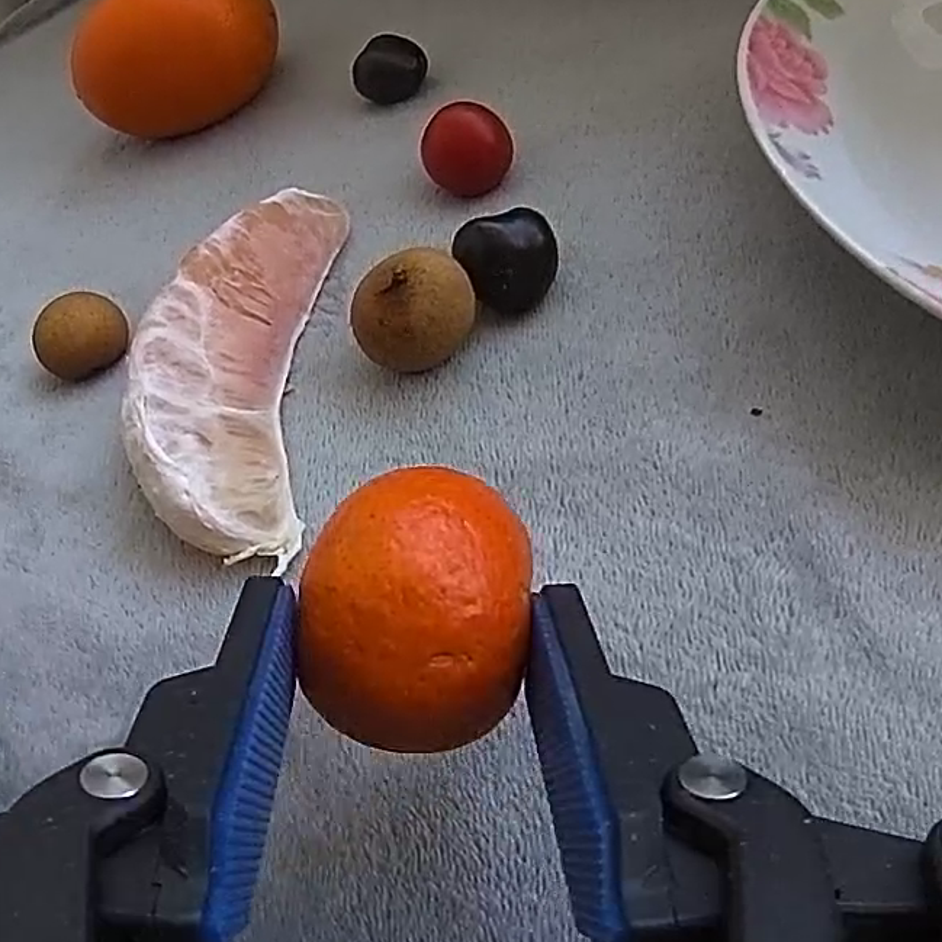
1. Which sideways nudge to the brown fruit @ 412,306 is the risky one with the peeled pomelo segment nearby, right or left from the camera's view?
left
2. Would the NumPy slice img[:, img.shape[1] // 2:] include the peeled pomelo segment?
no
